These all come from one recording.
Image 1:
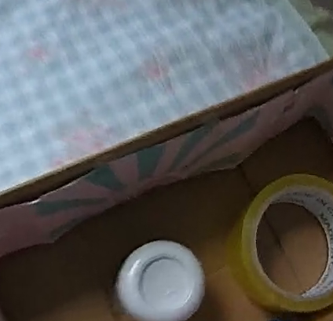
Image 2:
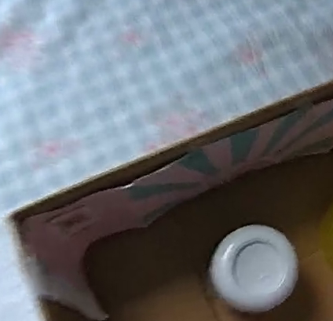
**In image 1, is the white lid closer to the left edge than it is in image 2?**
Yes

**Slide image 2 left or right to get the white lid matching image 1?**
Left

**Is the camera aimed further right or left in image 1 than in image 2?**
Right

